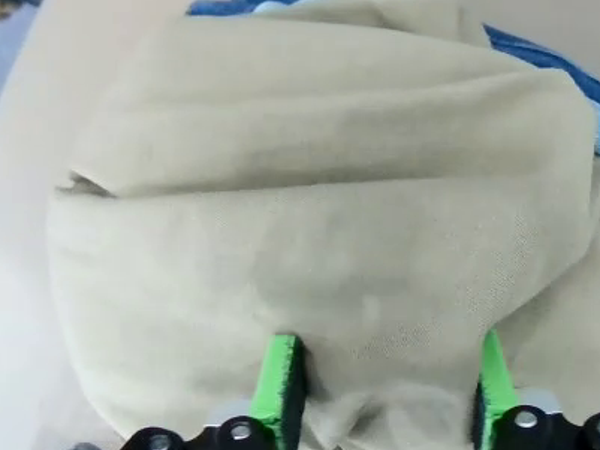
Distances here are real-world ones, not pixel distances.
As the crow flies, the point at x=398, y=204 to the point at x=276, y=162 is 3 centimeters.
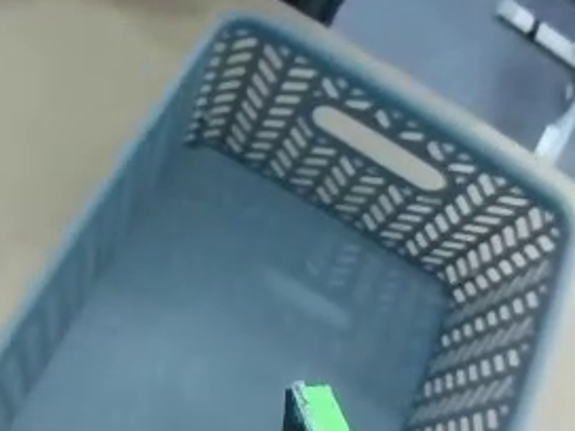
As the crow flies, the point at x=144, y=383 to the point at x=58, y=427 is 6 centimeters.
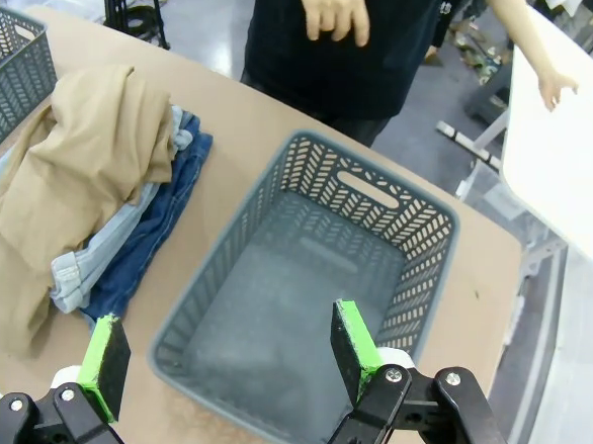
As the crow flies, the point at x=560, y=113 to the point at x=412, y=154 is 84 centimeters.
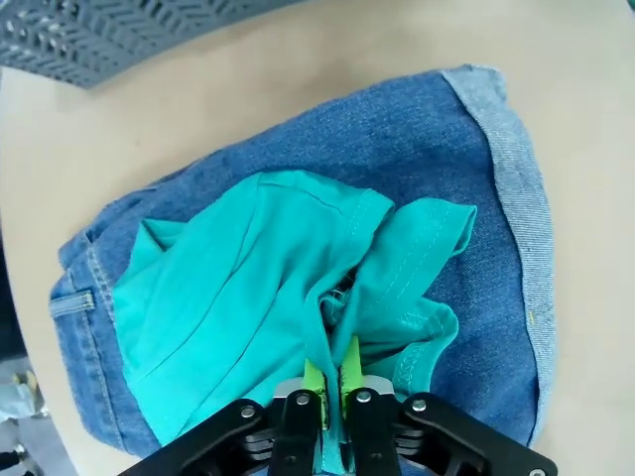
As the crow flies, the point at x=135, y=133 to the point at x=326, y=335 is 20 centimeters.
